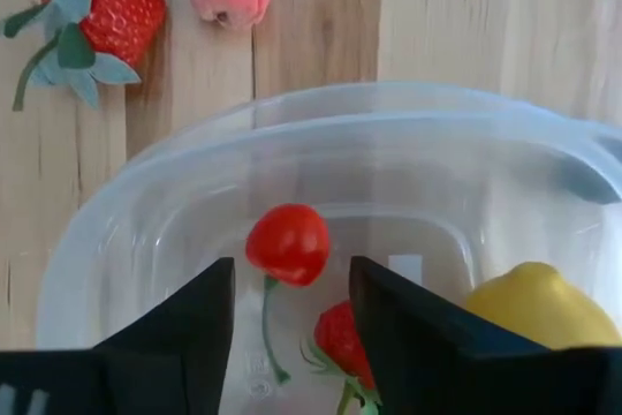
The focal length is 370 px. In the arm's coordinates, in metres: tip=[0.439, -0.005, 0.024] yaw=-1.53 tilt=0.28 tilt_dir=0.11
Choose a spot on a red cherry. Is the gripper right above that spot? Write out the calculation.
Red cherry: pixel (287, 243)
Going straight down, the gripper lands at: (291, 262)
Offset right in the picture ≈ -0.001 m
Offset up in the picture ≈ 0.007 m
Picture right, in the arm's axes = (cos(yaw), sin(yaw)) = (cos(-1.53), sin(-1.53)) = (0.041, -0.999)
Picture up, in the arm's axes = (-sin(yaw), cos(yaw)) = (0.999, 0.041)
Move = offset right × picture right + offset up × picture up = -0.001 × (0.041, -0.999) + 0.007 × (0.999, 0.041) = (0.007, 0.001) m
Target = tip + move = (0.439, -0.005) + (0.007, 0.001) = (0.446, -0.004) m
Distance to move = √(0.007² + 0.001²) = 0.007 m
Lined up (within 0.02 m)? 0.007 < 0.02, so yes
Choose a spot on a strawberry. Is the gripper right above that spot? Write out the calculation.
Strawberry: pixel (340, 339)
Going straight down, the gripper lands at: (291, 262)
Offset right in the picture ≈ 0.018 m
Offset up in the picture ≈ -0.028 m
Picture right, in the arm's axes = (cos(yaw), sin(yaw)) = (cos(-1.53), sin(-1.53)) = (0.041, -0.999)
Picture up, in the arm's axes = (-sin(yaw), cos(yaw)) = (0.999, 0.041)
Move = offset right × picture right + offset up × picture up = 0.018 × (0.041, -0.999) + (-0.028) × (0.999, 0.041) = (-0.027, -0.019) m
Target = tip + move = (0.439, -0.005) + (-0.027, -0.019) = (0.412, -0.024) m
Distance to move = √((-0.027)² + (-0.019)²) = 0.033 m
Lined up (within 0.02 m)? 0.033 ≥ 0.02, so no
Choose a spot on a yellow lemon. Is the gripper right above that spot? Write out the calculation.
Yellow lemon: pixel (531, 306)
Going straight down, the gripper lands at: (291, 262)
Offset right in the picture ≈ 0.059 m
Offset up in the picture ≈ -0.003 m
Picture right, in the arm's axes = (cos(yaw), sin(yaw)) = (cos(-1.53), sin(-1.53)) = (0.041, -0.999)
Picture up, in the arm's axes = (-sin(yaw), cos(yaw)) = (0.999, 0.041)
Move = offset right × picture right + offset up × picture up = 0.059 × (0.041, -0.999) + (-0.003) × (0.999, 0.041) = (-0.001, -0.059) m
Target = tip + move = (0.439, -0.005) + (-0.001, -0.059) = (0.438, -0.064) m
Distance to move = √((-0.001)² + (-0.059)²) = 0.059 m
Lined up (within 0.02 m)? 0.059 ≥ 0.02, so no
